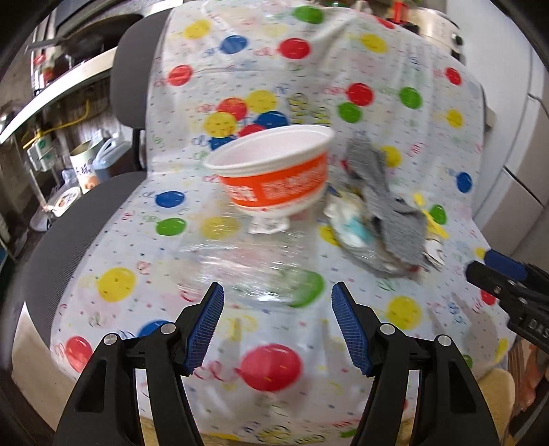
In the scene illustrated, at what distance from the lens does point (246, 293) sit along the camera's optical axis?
183 millimetres

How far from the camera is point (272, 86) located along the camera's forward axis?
0.264m

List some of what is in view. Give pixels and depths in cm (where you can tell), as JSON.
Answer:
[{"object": "tilted orange bowl", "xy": [275, 175], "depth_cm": 18.0}, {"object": "clear plastic bag", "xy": [254, 264]}, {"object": "grey cloth", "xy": [384, 209]}]

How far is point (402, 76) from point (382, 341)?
16.14 inches

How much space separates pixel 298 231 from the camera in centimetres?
24.6

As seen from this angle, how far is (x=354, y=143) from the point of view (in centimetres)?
27.9

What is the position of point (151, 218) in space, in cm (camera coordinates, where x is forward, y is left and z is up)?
(25.5, 17.3, 2.2)

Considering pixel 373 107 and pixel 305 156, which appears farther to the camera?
pixel 373 107

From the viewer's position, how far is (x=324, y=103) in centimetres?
28.4

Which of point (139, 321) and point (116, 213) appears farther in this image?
point (116, 213)

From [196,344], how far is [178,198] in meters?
0.269

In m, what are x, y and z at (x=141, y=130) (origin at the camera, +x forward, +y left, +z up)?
(0.328, 0.276, 0.212)

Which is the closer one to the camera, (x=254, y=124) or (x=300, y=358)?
(x=300, y=358)

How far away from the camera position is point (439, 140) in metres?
0.291

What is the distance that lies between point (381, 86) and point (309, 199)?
0.262 m

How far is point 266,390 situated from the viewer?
12.7 centimetres

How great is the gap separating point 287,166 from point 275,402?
19.4cm

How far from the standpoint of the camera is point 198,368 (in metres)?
0.132
